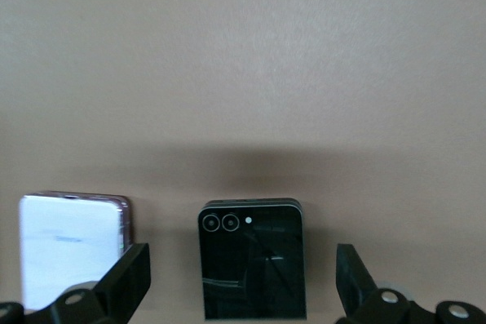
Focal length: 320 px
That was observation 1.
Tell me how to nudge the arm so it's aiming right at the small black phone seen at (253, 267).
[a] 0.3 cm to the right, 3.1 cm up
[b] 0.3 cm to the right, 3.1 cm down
b
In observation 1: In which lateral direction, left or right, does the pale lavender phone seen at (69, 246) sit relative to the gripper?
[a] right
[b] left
b
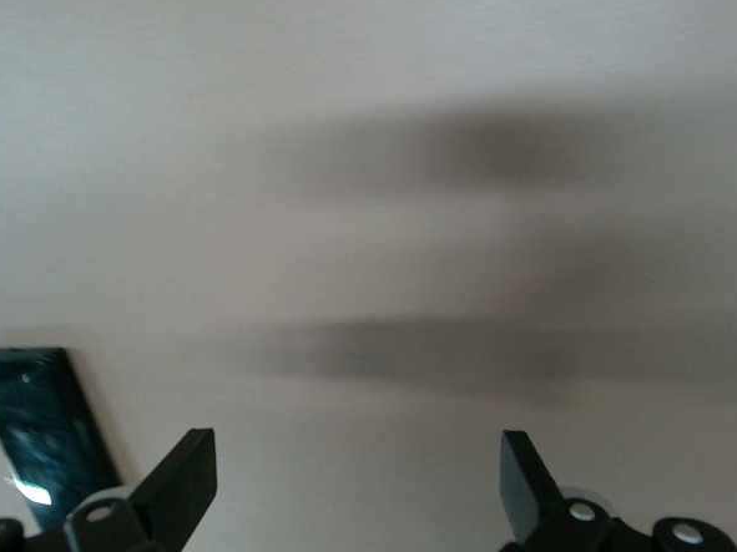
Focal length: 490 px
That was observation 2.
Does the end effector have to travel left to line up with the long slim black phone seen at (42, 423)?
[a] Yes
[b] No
a
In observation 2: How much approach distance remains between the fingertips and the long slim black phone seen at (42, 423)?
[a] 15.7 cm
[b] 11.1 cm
b
